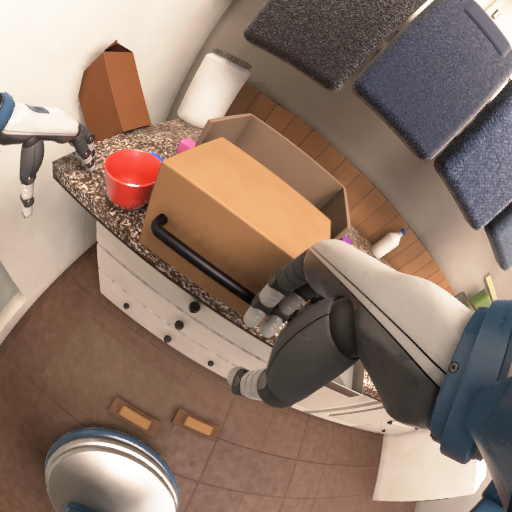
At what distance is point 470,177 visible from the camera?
372 mm

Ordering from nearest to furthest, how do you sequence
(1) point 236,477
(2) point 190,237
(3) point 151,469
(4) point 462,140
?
(2) point 190,237, (4) point 462,140, (3) point 151,469, (1) point 236,477

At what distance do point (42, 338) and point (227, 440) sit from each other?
1.126 metres

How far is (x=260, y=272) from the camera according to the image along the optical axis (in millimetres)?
273

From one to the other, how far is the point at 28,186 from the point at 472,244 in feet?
5.671

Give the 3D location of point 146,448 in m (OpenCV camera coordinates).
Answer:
(-0.470, 0.827, 0.605)

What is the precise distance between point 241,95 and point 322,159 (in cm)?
43.9

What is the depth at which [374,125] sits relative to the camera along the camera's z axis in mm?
734

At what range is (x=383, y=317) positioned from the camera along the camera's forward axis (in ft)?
0.245

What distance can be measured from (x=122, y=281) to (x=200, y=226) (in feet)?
2.317

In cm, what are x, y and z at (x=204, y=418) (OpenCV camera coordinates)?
(-27.8, 87.6, 94.3)

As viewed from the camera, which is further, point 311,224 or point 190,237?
point 311,224

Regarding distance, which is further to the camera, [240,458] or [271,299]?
[240,458]

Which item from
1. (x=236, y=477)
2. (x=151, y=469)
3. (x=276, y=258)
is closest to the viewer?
(x=276, y=258)

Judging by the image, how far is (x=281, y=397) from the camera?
11.1 cm

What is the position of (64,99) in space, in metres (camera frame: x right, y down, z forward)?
(-0.580, -0.474, 0.361)

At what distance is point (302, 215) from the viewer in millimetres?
315

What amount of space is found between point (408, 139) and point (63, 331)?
156.0cm

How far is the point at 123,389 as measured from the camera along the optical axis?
810 millimetres

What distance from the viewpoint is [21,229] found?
485 millimetres

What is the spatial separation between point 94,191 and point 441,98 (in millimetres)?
786

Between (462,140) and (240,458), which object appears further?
(240,458)

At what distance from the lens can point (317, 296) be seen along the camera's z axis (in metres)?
0.235
